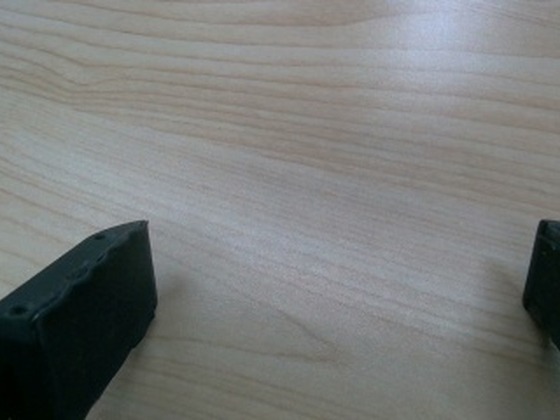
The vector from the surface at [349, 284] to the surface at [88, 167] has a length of 86 mm.
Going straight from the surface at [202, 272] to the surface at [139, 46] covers 91 mm.
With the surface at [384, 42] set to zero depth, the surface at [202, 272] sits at -33 mm.
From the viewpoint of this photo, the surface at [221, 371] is 92 mm away.
